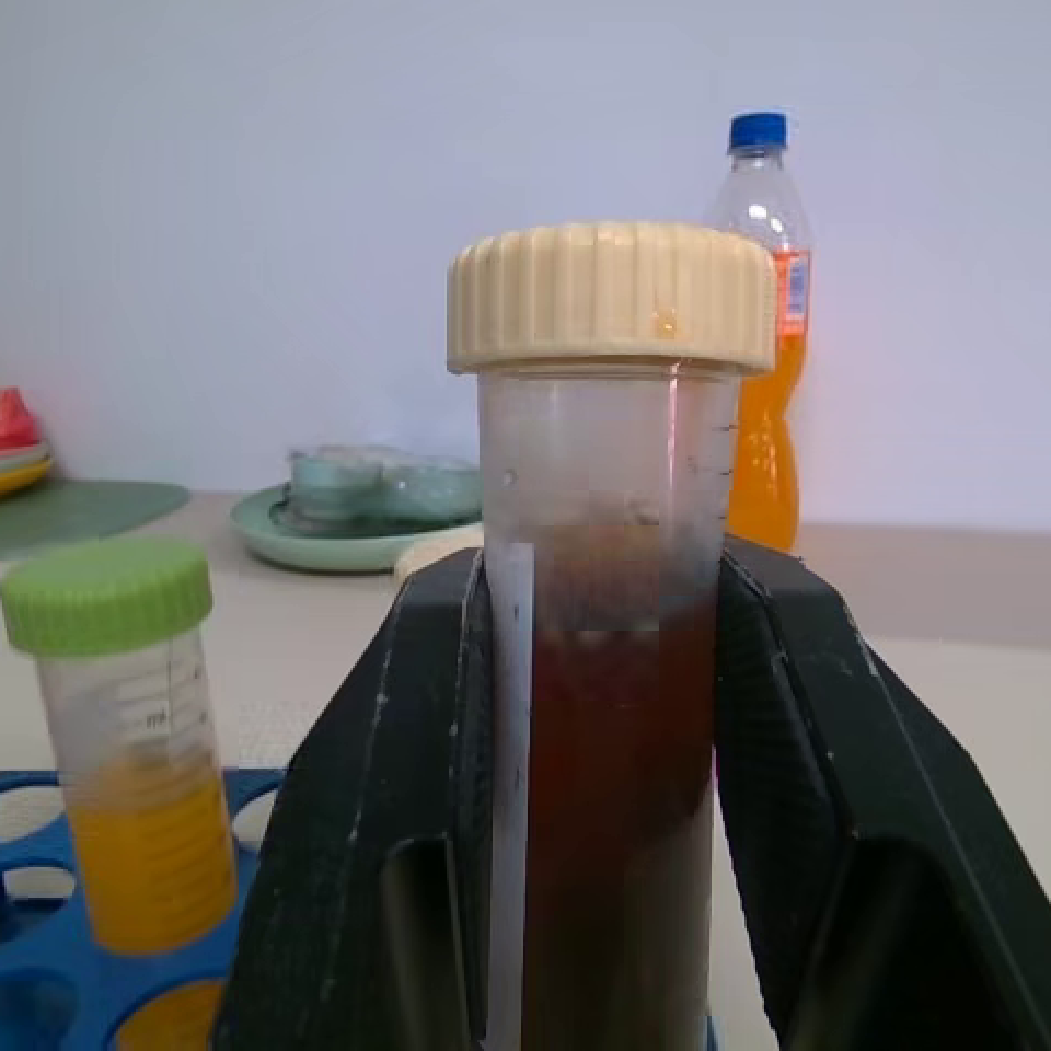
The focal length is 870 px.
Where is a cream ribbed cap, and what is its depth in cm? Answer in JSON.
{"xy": [594, 290], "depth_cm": 7.5}
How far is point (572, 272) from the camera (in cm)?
7.5
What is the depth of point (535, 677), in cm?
8.3
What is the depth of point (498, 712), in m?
0.09
